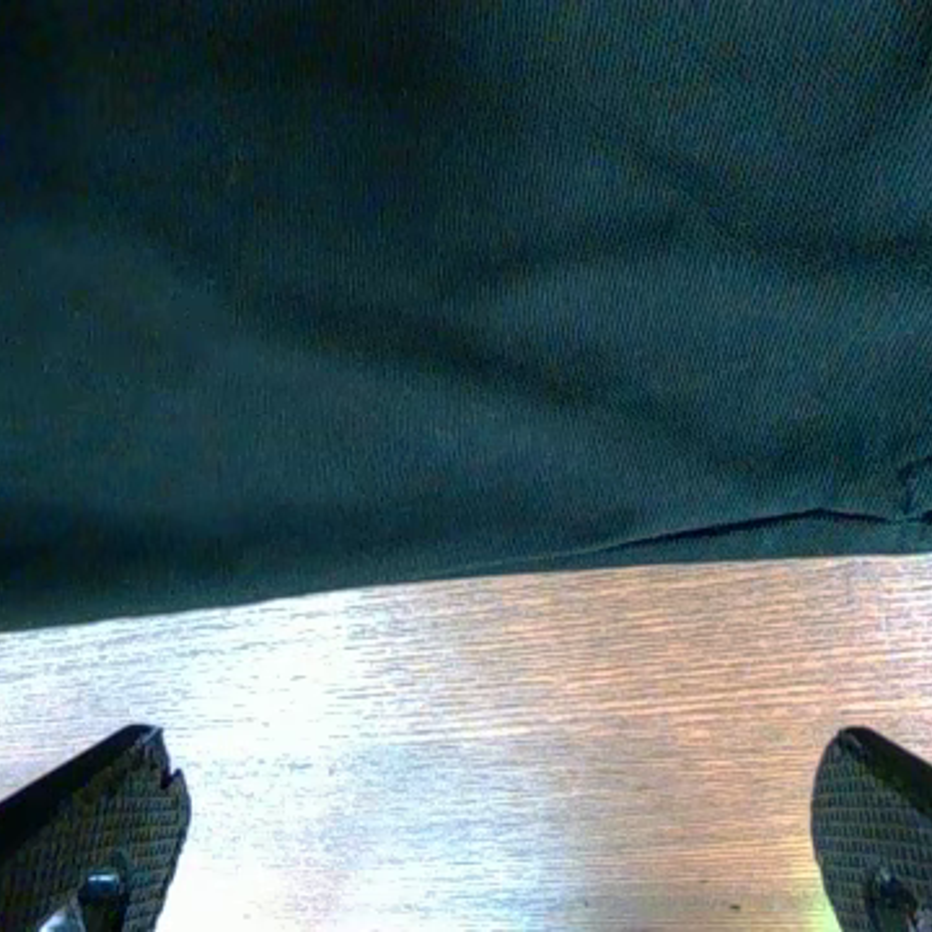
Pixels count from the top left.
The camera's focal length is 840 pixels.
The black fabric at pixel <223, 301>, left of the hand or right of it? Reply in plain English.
That's left.

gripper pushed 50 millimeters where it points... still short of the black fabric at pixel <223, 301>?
Yes

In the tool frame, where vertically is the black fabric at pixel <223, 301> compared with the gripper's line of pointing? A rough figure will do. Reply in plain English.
Approximately 30 millimeters up.

